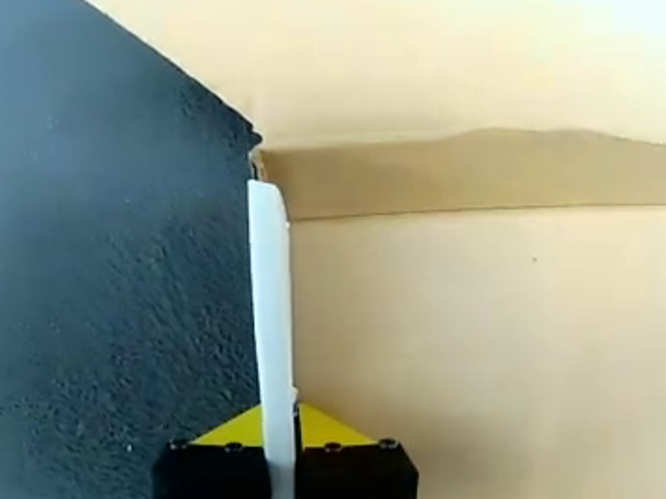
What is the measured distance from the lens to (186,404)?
10.3 cm

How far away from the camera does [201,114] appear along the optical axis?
0.374 feet

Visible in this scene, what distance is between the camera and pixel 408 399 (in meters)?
0.103

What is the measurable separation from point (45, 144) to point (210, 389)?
0.108 metres

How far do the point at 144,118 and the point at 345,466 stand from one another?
0.117 m

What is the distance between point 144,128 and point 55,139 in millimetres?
41

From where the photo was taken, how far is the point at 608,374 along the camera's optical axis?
0.325ft

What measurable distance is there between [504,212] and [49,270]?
0.148 m

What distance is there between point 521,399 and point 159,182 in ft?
0.413

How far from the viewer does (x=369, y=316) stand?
0.106 metres

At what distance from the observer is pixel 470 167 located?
106mm

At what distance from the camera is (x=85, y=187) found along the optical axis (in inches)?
4.41

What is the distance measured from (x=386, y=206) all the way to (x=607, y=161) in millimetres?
77

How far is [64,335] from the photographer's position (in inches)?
4.17

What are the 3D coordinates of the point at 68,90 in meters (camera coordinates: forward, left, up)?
(0.118, 0.099, 0.063)

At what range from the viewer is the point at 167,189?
11.1 centimetres

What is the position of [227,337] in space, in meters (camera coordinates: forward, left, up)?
(0.105, 0.029, -0.024)

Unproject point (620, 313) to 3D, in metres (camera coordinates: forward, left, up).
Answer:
(0.103, -0.095, -0.019)
